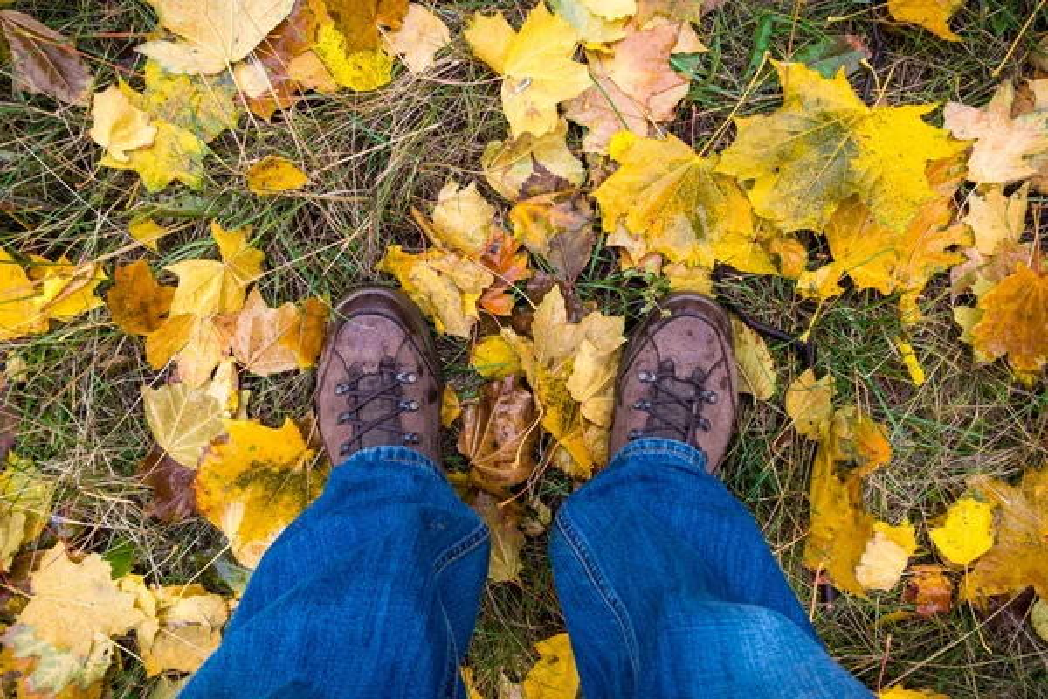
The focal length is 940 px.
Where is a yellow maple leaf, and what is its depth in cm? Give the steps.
Position in the image: (834, 154)
Edges: (727, 149), (963, 149)
Apparent span = 963 - 727 = 236 px
Actual span ≈ 19.3 cm
Depth = focal length * actual span / apparent span = 940 * 19.3 / 236 = 76.9 cm
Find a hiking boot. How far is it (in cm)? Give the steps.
Position in the image: (378, 378)
Edges: (378, 287), (379, 446)
Apparent span = sqrt((379 - 378)^2 + (446 - 287)^2) = 159 px
Actual span ≈ 14.3 cm
Depth = focal length * actual span / apparent span = 940 * 14.3 / 159 = 84.5 cm
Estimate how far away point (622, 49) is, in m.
0.814
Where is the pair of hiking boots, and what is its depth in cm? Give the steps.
Position in the image: (411, 385)
Edges: (320, 378), (732, 378)
Apparent span = 732 - 320 = 412 px
Actual span ≈ 37.2 cm
Depth = focal length * actual span / apparent span = 940 * 37.2 / 412 = 84.9 cm
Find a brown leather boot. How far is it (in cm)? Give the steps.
Position in the image: (678, 378)
Edges: (669, 437), (690, 292)
Apparent span = sqrt((690 - 669)^2 + (437 - 292)^2) = 147 px
Actual span ≈ 13.2 cm
Depth = focal length * actual span / apparent span = 940 * 13.2 / 147 = 84.4 cm
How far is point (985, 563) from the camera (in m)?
0.859
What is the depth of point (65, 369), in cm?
86.8
